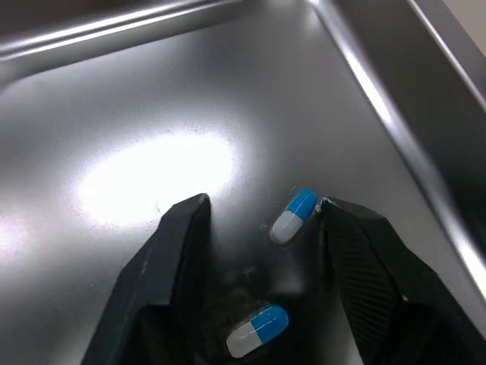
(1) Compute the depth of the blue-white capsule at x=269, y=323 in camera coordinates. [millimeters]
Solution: 90 millimetres
